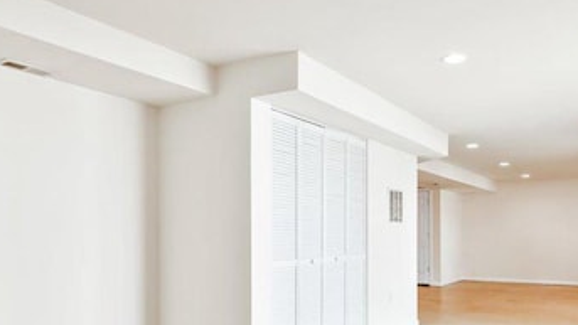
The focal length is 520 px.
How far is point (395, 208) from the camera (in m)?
6.074
